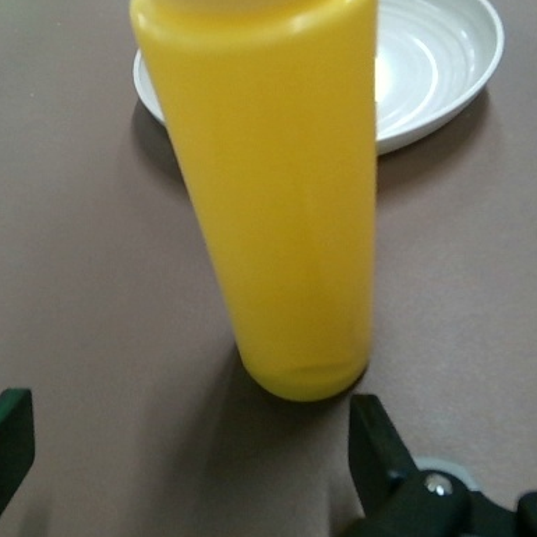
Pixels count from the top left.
Find how much the bottle at <272, 151> is above or below the end effector axis, per the wrist camera.
Move 7.7 cm up.
Distance of the bottle at <272, 151> from the lens?
Its depth is about 10.4 cm.
Looking at the gripper, is the bottle at <272, 151> off to its left or its right?
Right!
